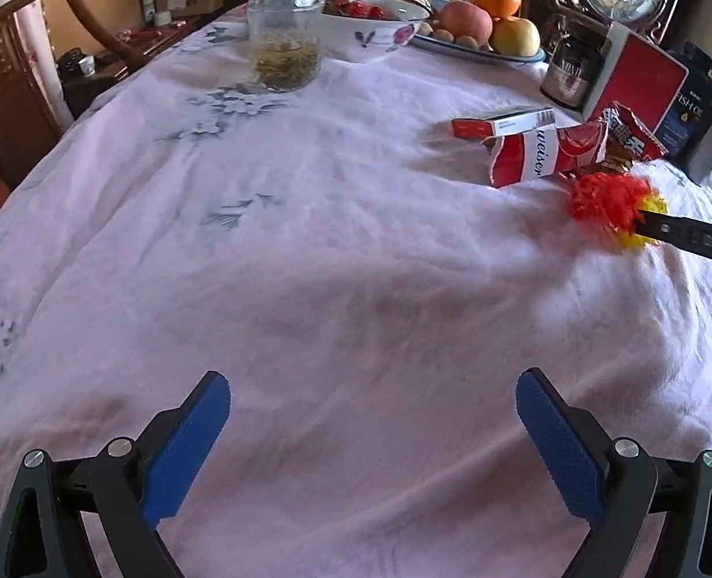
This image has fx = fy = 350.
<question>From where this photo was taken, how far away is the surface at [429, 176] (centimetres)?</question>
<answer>23.1 centimetres</answer>
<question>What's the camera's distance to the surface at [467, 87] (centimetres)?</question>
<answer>32.4 centimetres</answer>
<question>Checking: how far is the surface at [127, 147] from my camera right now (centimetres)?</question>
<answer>21.9 centimetres</answer>
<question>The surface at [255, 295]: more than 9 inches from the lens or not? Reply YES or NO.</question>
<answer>NO</answer>
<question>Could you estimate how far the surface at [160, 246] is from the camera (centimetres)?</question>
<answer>18.0 centimetres</answer>
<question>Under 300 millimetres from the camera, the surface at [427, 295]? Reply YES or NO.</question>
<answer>YES</answer>
